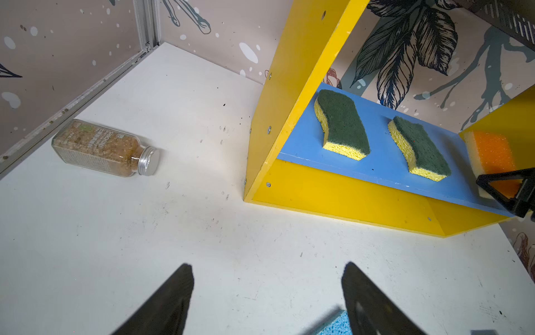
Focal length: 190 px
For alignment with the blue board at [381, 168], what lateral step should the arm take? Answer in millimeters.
182 mm right
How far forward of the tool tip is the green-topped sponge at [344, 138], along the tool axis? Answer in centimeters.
18.4 cm
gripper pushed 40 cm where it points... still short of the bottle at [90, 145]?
nope
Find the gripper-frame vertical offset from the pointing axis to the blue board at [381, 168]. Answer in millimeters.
49 mm down
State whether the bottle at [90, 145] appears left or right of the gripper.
left
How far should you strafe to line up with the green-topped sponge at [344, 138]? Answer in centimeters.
11.1 cm right
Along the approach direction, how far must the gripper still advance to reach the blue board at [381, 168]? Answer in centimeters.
19.3 cm
